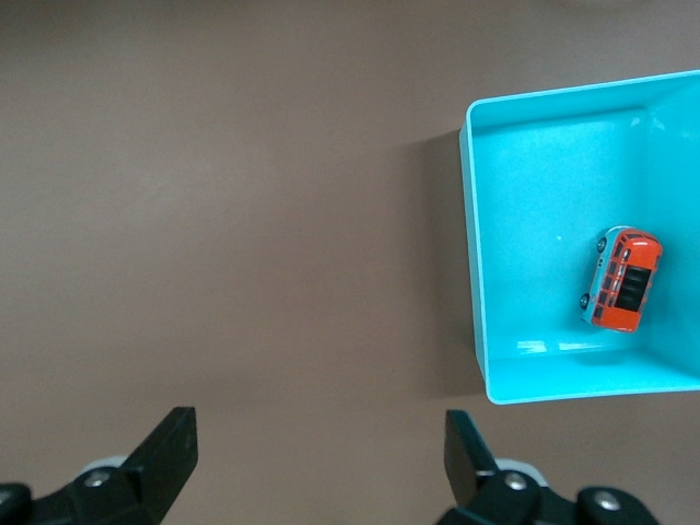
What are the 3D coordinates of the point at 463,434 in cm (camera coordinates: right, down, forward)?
(3.4, 5.2, 12.8)

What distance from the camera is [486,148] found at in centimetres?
51.7

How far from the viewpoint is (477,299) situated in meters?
0.480

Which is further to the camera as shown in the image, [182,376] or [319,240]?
[182,376]

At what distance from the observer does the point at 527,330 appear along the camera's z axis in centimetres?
54.5

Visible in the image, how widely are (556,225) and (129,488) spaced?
531mm

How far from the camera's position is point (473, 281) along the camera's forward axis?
0.520 metres

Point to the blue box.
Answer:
(473,275)

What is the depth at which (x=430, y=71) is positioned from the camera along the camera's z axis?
51.0 centimetres

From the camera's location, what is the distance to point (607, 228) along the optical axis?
20.42 inches

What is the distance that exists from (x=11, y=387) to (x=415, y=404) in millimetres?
584

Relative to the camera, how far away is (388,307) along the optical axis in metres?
0.554

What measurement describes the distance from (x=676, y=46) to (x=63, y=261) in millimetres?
817

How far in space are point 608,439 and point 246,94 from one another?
2.132 ft

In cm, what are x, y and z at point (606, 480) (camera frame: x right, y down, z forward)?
(34.2, 29.1, 56.4)

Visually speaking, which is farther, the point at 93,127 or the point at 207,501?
the point at 207,501

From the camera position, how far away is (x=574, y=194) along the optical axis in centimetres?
51.6

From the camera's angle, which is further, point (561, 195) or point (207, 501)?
point (207, 501)
